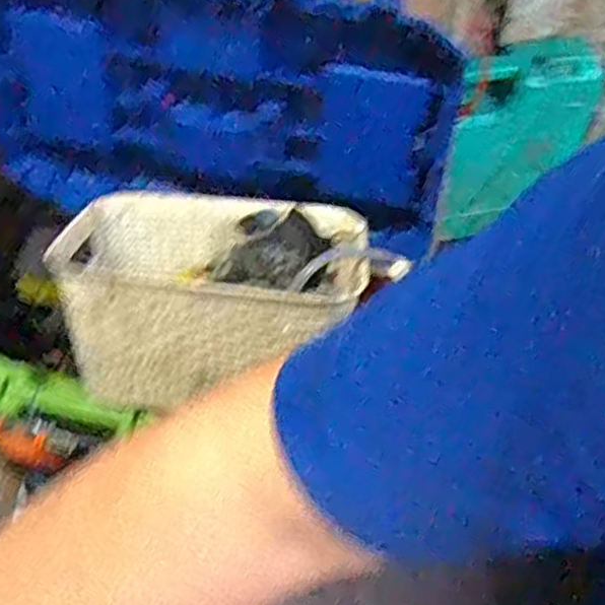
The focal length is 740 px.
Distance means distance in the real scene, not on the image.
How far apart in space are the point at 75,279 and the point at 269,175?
0.827 ft

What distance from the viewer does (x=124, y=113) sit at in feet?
2.595

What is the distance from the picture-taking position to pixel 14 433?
0.706 metres

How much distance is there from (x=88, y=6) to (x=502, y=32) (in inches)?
18.02

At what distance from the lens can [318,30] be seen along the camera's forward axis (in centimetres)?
67.6

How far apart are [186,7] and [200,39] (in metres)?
0.031

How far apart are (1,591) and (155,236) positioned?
1.696 ft

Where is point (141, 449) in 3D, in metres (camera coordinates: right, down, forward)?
(-0.066, 0.060, 0.302)

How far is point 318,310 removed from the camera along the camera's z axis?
0.617m

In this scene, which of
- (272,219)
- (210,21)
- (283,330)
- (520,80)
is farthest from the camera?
(520,80)

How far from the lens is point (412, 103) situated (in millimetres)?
709

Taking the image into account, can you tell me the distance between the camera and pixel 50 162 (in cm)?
82.6

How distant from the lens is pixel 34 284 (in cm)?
83.8

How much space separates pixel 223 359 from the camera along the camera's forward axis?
0.666 metres

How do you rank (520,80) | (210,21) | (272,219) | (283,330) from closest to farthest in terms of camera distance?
(283,330) → (210,21) → (272,219) → (520,80)

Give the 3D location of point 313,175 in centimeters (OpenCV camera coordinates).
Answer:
(1.1, -13.4, 79.3)

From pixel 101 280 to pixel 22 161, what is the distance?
26.4 centimetres

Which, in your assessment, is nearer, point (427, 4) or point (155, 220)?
point (427, 4)

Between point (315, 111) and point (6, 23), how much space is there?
31.9 centimetres

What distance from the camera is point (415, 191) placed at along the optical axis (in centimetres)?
78.1

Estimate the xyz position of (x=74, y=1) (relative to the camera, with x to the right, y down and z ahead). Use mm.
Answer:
(-219, -288, 730)

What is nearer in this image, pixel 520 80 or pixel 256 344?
pixel 256 344

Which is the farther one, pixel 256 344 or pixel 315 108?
pixel 315 108
